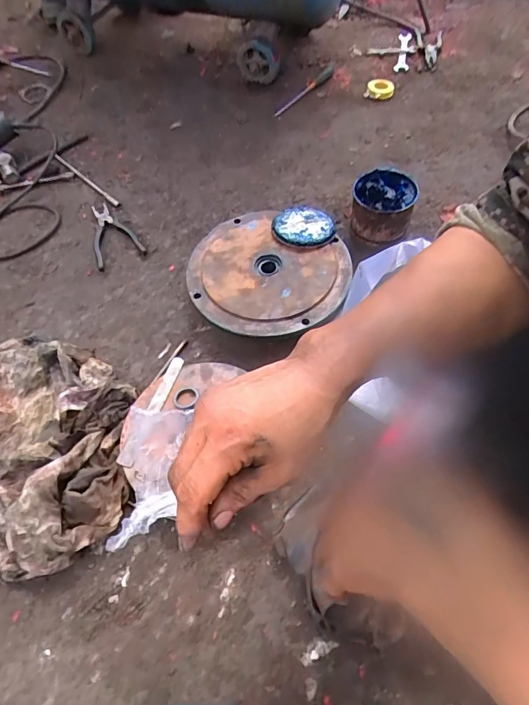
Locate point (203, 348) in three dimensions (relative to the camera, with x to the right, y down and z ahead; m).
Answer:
(-0.110, -0.007, 0.798)

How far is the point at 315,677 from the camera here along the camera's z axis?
0.54 meters

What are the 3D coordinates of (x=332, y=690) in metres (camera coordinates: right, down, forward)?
(0.081, 0.403, 0.531)

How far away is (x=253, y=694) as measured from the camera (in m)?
0.54

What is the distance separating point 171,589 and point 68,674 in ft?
0.50

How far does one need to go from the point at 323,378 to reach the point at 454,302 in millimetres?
132

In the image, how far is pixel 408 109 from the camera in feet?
3.57

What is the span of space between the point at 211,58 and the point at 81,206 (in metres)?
0.52

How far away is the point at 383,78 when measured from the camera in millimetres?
1131

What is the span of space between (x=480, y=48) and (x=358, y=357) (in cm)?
126.2

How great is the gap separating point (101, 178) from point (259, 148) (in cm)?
38.2

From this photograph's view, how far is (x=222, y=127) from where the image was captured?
105.1cm

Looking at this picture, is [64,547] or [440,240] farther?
[64,547]

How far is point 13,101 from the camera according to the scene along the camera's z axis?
51.91 inches

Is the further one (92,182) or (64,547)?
(92,182)

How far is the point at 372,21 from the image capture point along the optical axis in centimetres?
121.8

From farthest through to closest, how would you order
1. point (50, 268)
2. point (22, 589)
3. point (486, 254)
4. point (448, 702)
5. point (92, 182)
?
point (92, 182)
point (50, 268)
point (22, 589)
point (448, 702)
point (486, 254)

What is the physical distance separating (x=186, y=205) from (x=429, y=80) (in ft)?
2.35

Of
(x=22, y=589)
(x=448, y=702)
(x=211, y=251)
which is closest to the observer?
(x=448, y=702)

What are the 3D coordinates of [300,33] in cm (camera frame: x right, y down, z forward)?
(8.6, -76.2, 106.2)

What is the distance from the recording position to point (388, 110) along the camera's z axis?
108.3cm

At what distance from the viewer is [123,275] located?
0.90 metres

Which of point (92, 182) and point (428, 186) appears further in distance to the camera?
point (92, 182)
